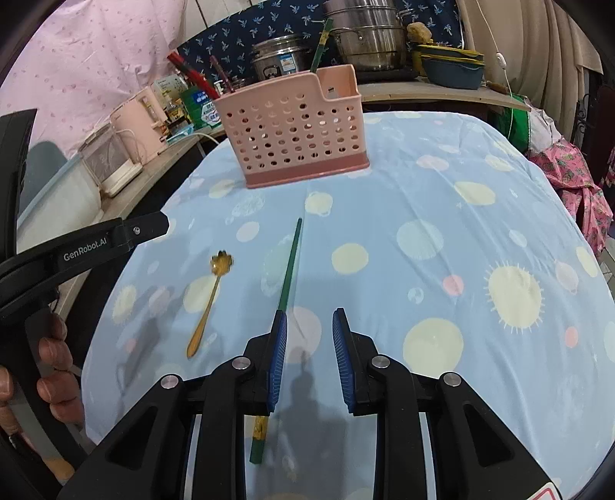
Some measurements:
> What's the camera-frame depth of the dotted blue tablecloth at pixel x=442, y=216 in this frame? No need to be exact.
Looks like 216 millimeters.
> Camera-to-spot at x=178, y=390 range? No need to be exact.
About 60 millimeters.
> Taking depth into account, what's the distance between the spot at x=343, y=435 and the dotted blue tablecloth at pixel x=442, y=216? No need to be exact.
roughly 217 millimeters
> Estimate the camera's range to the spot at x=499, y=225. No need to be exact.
The spot at x=499, y=225 sits about 189 millimeters away.
